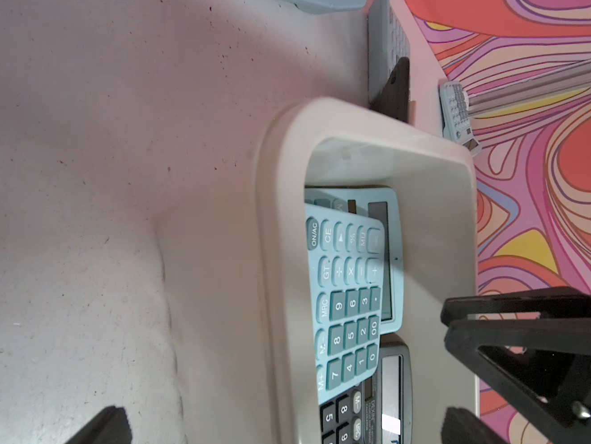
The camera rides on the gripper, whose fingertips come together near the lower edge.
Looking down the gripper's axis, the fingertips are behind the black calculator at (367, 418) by 0.112 metres.
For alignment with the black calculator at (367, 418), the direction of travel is right.
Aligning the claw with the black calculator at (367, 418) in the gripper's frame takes 0.057 metres to the right and 0.149 metres down.
